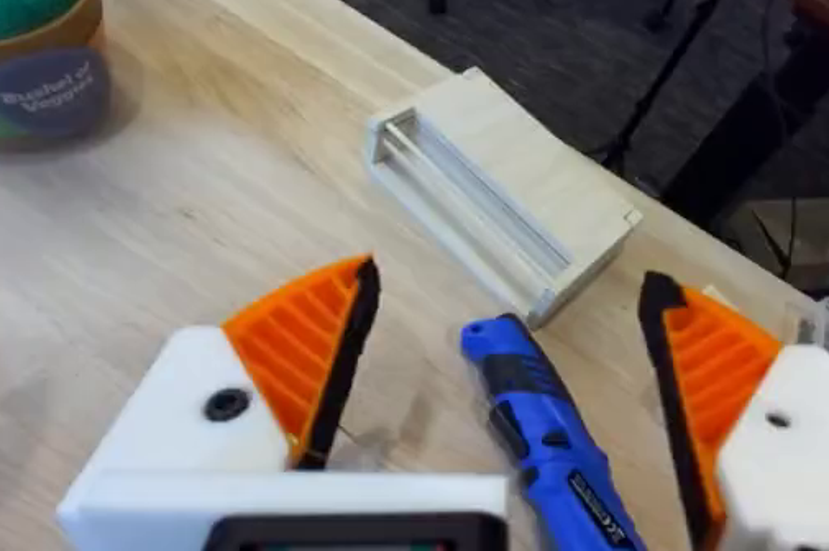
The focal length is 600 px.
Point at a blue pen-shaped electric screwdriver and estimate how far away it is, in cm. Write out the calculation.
Pixel: (542, 433)
Opposite edges: (511, 457), (583, 425)
Size in the image = √((583 - 511)² + (457 - 425)²) = 79 px
Physical size ≈ 4.7 cm
Distance from the camera = focal length · physical size / size in the image = 600 · 4.7 / 79 = 35.7 cm
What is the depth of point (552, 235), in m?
0.412
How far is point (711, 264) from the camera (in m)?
0.512
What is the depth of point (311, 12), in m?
0.547
